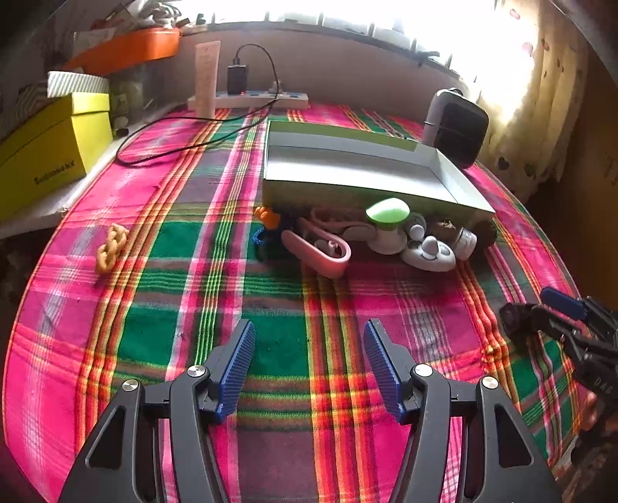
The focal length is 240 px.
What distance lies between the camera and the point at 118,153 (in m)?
0.238

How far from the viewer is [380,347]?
91mm

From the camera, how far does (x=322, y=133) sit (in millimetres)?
264

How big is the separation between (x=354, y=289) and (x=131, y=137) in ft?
1.363

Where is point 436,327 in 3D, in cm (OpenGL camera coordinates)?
(8.7, -4.4, -14.1)

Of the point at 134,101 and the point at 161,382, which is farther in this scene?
the point at 134,101

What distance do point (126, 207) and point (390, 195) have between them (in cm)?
23.7

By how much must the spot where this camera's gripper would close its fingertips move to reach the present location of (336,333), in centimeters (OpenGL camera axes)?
(1.6, -0.5, -0.1)

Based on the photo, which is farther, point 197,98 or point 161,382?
point 197,98

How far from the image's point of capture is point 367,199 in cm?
17.5

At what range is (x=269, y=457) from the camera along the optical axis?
8.3 centimetres

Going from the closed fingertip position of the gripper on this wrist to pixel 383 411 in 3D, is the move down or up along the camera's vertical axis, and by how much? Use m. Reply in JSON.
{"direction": "down", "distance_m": 0.044}

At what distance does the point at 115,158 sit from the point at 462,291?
0.434 m

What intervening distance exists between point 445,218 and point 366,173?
4.38 inches

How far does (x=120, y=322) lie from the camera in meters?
0.110

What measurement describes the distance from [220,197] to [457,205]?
0.216m

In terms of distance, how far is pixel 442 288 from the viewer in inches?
6.48

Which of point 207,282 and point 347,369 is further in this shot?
point 207,282

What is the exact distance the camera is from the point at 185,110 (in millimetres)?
382

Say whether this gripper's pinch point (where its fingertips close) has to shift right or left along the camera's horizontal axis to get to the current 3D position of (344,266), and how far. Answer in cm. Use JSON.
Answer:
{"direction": "right", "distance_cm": 2.3}

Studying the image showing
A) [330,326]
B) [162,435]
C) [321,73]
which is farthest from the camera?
[321,73]

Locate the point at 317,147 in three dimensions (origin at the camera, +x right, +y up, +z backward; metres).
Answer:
(0.011, 0.145, -0.276)

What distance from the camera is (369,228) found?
16.9 centimetres

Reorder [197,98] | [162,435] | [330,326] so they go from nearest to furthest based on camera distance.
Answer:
[162,435]
[330,326]
[197,98]

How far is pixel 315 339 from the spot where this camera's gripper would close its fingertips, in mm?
9

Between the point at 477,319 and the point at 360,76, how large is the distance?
0.641m

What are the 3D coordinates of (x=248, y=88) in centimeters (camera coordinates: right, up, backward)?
(-15.4, 45.1, -48.0)
